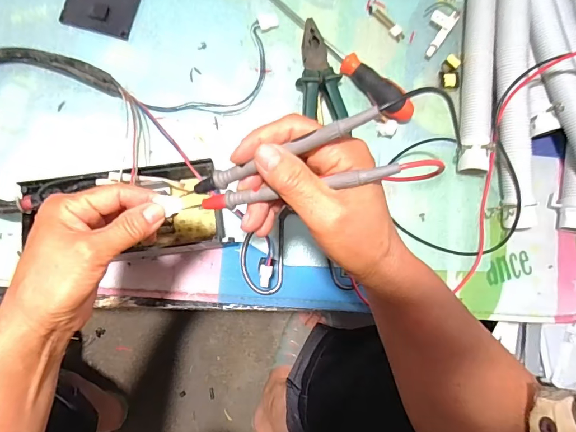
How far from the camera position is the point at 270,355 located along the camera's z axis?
0.713m

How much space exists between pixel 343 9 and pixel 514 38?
0.199 meters

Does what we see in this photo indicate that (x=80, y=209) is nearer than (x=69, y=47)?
Yes

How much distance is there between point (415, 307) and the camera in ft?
0.844

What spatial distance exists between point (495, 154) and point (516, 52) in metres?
0.113

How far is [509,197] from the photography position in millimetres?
466

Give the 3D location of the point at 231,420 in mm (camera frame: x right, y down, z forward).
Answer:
(-103, 367, 696)

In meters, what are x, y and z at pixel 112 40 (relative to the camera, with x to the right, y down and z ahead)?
(-0.216, -0.215, 0.467)

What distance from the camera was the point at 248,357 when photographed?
0.714 m

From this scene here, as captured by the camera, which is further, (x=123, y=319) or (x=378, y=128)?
(x=123, y=319)

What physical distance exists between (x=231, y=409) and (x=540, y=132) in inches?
25.17

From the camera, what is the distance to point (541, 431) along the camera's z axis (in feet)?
0.815

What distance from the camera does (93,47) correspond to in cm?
46.5

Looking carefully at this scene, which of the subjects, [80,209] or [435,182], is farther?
[435,182]

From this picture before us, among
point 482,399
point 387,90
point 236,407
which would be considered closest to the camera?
point 482,399

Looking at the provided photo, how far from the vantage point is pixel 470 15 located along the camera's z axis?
0.481 meters

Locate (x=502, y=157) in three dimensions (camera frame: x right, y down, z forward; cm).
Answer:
(24.7, -6.8, 46.4)

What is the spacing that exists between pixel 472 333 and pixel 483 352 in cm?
1.3

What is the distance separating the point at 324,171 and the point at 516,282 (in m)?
0.358

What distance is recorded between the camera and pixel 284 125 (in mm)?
236

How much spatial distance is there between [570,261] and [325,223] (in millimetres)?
417

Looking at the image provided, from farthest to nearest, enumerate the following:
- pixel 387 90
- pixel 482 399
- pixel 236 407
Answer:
pixel 236 407 > pixel 387 90 > pixel 482 399

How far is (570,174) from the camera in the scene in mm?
480
